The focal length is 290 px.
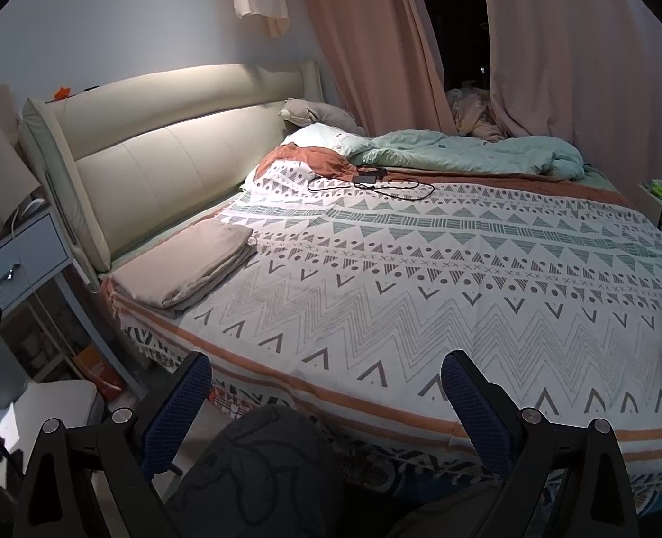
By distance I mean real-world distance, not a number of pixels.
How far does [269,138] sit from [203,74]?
50.3 centimetres

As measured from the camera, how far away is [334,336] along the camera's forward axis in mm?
414

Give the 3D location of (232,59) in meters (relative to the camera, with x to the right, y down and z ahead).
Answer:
(-0.538, -1.175, 1.261)

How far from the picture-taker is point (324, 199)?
3.122 ft

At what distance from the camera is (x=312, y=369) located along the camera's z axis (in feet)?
1.207

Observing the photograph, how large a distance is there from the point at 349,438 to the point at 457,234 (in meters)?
0.493

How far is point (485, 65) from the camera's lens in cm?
146.5

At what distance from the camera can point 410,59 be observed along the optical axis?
4.498 feet

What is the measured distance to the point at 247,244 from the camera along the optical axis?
0.683 metres

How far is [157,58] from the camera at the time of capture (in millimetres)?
898

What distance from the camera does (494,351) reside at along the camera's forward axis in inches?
13.30

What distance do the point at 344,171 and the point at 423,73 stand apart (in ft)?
2.957

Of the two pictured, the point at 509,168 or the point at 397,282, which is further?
the point at 509,168

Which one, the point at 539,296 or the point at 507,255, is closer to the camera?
the point at 539,296

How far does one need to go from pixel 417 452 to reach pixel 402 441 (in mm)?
34

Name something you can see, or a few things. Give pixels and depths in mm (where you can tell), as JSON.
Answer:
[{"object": "white nightstand", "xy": [13, 259]}, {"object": "dark grey printed garment", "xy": [254, 477]}, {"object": "crumpled green duvet", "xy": [472, 155], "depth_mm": 1182}, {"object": "white patterned spread", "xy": [440, 278], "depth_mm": 497}, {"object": "beige cloth", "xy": [189, 269], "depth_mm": 595}]

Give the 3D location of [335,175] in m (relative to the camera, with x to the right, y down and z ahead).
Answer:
(0.021, -0.386, 1.172)

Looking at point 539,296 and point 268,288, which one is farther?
point 268,288
